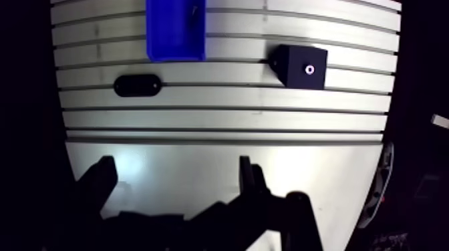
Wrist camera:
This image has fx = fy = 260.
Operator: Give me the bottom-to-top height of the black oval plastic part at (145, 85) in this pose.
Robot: 22 mm.
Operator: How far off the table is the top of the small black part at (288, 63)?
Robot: 73 mm.
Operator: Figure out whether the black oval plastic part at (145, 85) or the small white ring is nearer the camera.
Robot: The small white ring.
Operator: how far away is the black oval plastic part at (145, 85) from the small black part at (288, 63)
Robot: 280 mm.
